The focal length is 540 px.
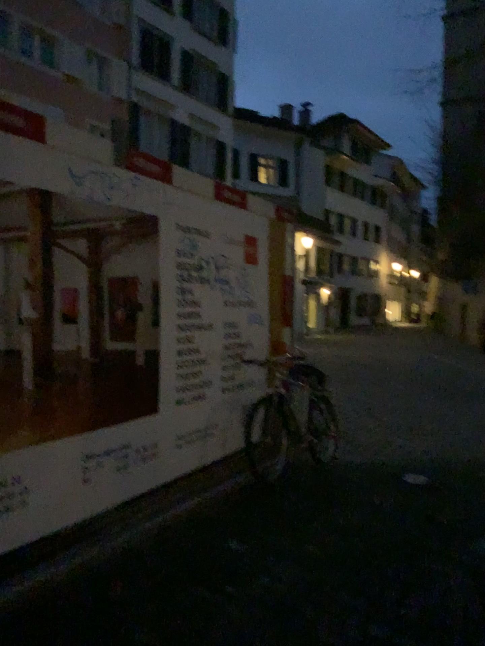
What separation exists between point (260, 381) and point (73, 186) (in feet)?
7.93

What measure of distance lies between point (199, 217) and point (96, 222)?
99 centimetres

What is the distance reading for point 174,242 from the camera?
144 inches

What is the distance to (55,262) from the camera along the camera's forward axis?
2785 millimetres

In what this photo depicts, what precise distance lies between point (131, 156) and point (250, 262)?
1.44m

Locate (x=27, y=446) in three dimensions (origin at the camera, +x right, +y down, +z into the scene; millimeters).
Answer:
(-1050, 643, 2631)

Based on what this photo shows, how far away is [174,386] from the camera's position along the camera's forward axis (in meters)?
3.68

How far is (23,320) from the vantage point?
2566 millimetres

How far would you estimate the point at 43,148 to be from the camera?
2.72 m

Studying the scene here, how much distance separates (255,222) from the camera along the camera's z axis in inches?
176

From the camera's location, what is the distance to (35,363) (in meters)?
2.66

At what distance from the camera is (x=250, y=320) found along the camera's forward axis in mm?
4484

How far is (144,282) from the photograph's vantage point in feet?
11.0

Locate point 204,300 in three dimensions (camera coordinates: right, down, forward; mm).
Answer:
(-274, -116, 3982)

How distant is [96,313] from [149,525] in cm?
129

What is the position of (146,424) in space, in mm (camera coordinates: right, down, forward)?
(-600, 683, 3383)
